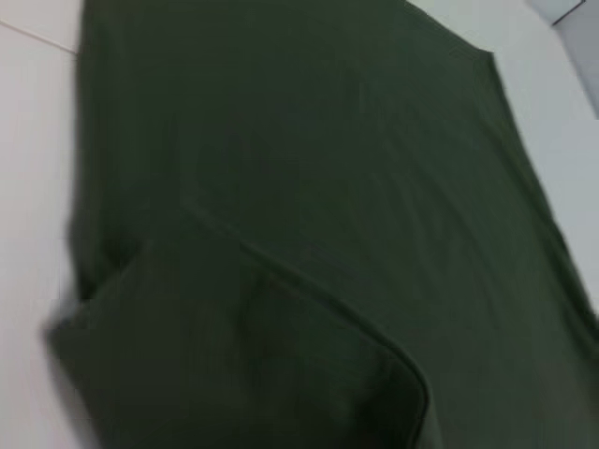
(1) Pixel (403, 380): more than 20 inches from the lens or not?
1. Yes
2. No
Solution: 2
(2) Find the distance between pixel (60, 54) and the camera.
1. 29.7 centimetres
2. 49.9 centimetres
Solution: 1
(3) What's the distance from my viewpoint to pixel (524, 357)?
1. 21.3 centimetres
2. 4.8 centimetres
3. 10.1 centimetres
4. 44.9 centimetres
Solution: 4
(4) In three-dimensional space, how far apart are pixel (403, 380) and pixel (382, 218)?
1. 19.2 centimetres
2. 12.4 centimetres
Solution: 2
